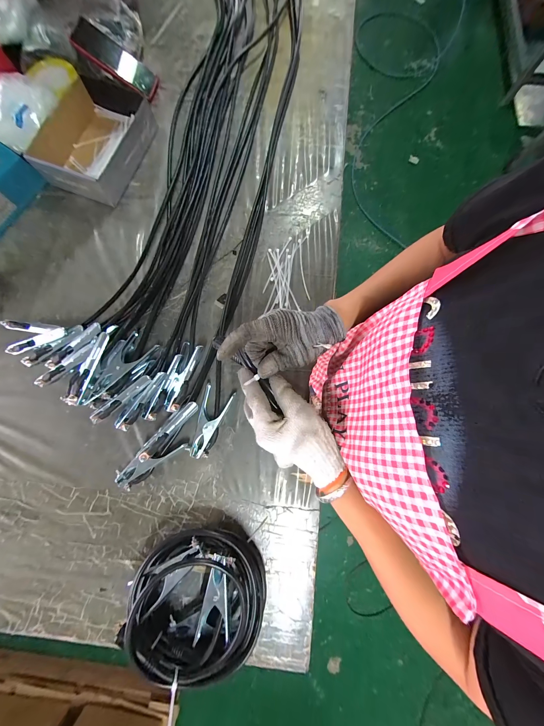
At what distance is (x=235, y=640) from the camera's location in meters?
0.35

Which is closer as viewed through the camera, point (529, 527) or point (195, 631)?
point (529, 527)

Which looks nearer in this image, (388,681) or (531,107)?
(388,681)

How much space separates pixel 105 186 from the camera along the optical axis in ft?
1.68

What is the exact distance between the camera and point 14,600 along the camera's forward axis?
1.345ft

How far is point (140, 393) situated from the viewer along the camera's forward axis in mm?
444

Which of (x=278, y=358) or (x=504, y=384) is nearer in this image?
(x=504, y=384)

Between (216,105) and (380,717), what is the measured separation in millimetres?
2330

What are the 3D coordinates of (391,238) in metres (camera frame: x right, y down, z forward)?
(0.683, -0.712, 1.384)

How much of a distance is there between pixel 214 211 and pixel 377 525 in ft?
2.14

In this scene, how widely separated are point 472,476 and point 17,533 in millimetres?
673

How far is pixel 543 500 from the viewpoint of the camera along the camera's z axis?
0.403 feet

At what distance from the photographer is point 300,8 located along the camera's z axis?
67.6 centimetres

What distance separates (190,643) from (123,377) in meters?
0.44

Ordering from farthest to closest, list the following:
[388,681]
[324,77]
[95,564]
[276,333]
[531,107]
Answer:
[531,107] > [388,681] > [324,77] > [95,564] > [276,333]

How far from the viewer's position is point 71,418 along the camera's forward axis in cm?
46.4

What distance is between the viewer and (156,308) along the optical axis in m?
0.51

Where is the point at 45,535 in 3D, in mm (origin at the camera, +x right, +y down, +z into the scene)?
(-399, 304, 426)

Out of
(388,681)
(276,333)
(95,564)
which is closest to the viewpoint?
(276,333)

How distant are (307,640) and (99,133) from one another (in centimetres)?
113.0

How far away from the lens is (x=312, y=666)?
1016 mm

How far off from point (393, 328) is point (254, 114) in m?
0.71

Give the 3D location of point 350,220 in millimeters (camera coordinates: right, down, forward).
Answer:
(461, -835, 1419)
